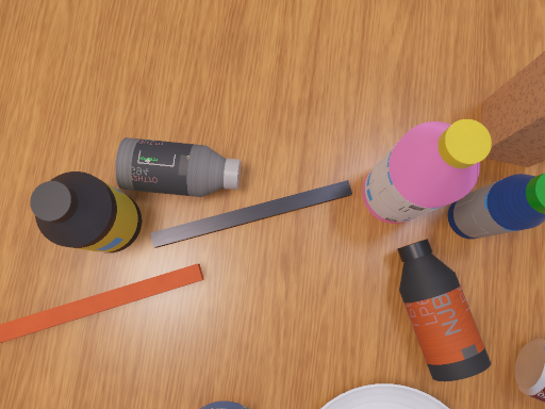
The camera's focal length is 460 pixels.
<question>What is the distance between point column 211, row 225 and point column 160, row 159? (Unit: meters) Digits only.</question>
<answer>0.08</answer>
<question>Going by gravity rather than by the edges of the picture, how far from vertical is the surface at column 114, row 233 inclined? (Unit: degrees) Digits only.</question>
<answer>0</answer>
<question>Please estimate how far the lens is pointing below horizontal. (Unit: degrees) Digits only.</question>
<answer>81</answer>
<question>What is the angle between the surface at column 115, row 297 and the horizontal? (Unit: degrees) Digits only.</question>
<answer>0</answer>
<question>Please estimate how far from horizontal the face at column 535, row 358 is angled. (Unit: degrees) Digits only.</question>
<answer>90</answer>
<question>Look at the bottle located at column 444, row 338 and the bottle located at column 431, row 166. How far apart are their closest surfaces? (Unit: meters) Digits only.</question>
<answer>0.02</answer>
